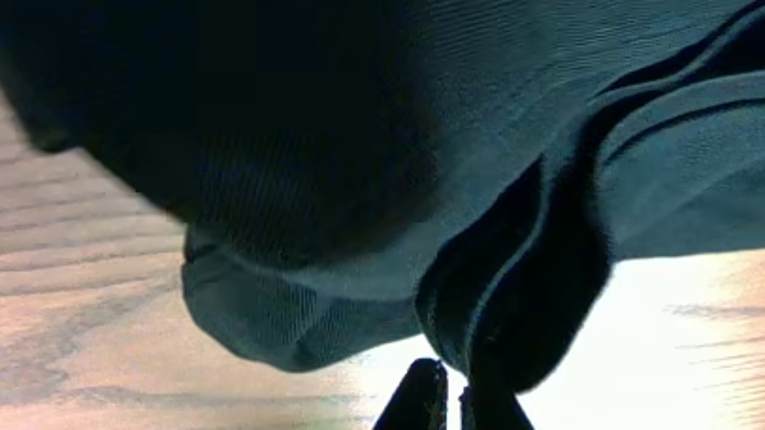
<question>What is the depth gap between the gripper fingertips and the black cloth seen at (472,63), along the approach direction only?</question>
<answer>69 mm</answer>
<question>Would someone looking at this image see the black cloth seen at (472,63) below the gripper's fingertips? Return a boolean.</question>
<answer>false</answer>
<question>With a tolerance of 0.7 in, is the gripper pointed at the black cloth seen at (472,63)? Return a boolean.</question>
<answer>false</answer>
